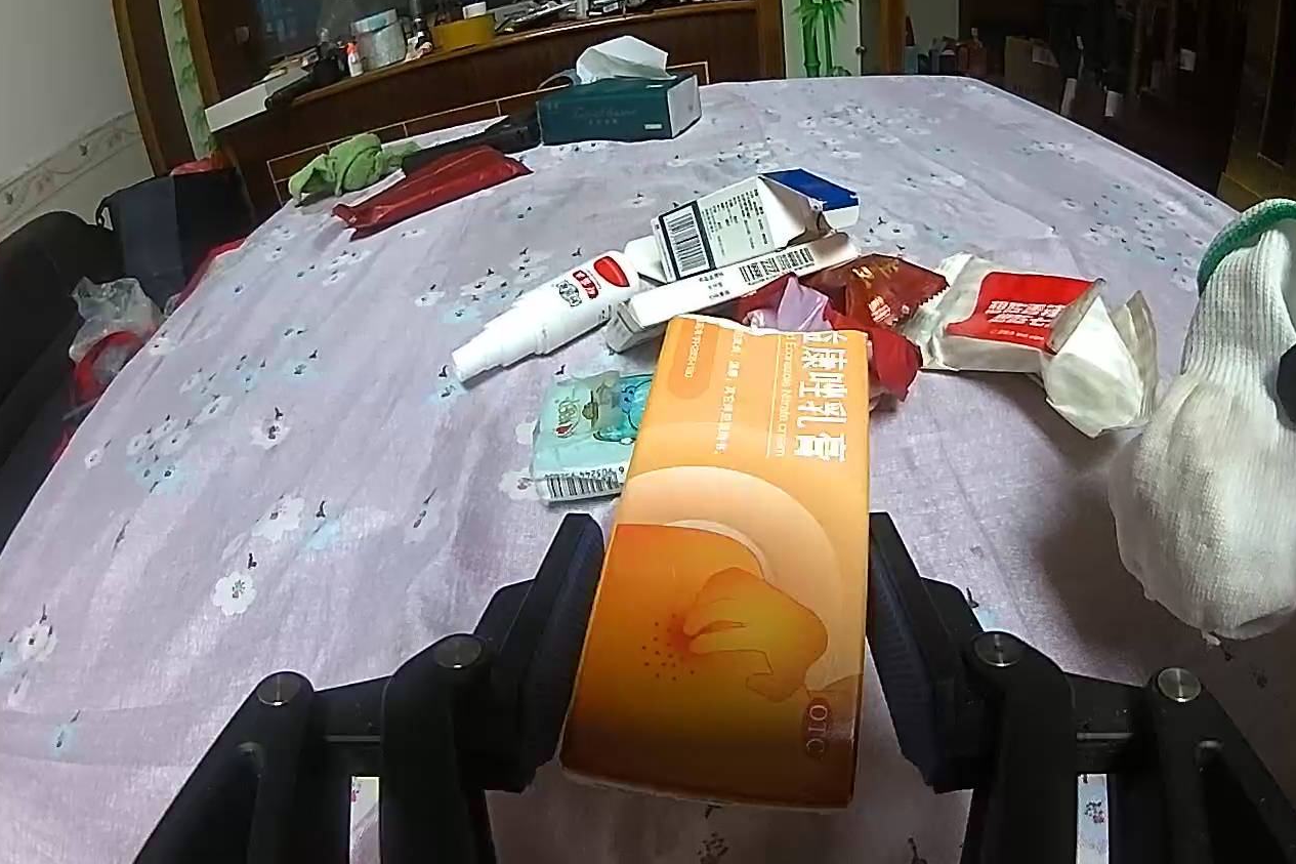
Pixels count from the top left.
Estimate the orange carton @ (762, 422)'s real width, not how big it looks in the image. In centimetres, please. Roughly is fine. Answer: 4 centimetres.
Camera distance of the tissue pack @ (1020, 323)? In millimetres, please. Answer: 220 millimetres.
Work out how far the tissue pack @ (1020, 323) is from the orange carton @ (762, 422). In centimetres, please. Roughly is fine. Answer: 15 centimetres.
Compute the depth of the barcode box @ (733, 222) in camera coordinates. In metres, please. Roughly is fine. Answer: 0.28 metres.
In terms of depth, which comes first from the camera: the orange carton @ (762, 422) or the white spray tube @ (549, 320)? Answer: The orange carton.
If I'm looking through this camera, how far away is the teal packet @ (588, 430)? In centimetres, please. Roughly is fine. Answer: 21 centimetres.
